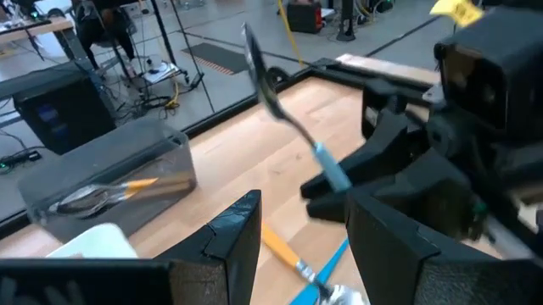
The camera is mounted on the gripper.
(1) What's the distance to point (x=75, y=81) from the camera position? Roughly is fine.
Solution: Point (x=75, y=81) is at a depth of 2.0 m.
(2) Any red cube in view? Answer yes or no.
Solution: No.
(3) Distance from camera: which is greater, point (x=299, y=24) or point (x=87, y=207)?
Solution: From the camera's viewpoint, the farther of point (x=299, y=24) and point (x=87, y=207) is point (x=299, y=24).
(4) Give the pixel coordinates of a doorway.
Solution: I'd need a view that shows the doorway, and this one doesn't.
